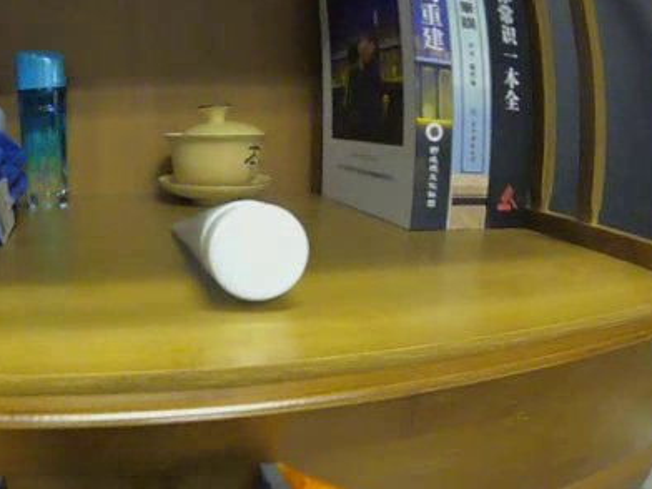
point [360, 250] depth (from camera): 30.2 centimeters
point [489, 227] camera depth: 39.4 centimeters
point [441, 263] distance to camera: 28.5 centimeters
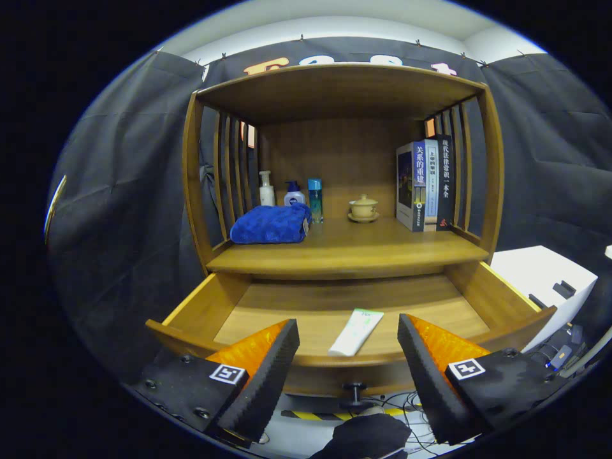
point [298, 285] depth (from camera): 48.2 centimeters
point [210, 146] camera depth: 102.6 centimeters
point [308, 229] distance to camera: 53.1 centimeters
